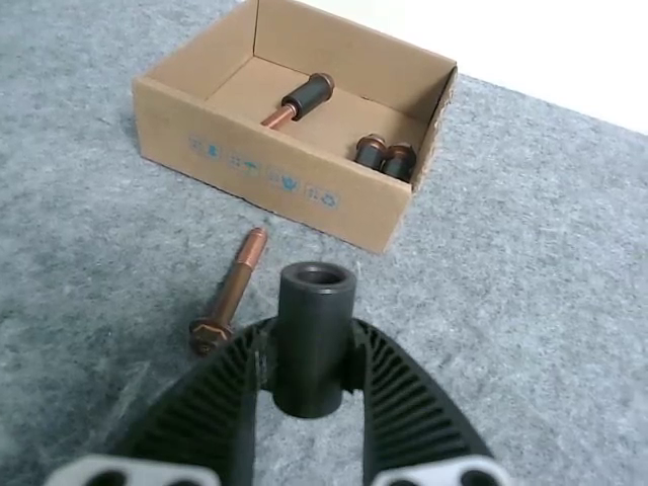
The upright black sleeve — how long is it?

roughly 4.1 cm

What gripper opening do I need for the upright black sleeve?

roughly 2.0 cm

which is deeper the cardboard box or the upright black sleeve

the cardboard box

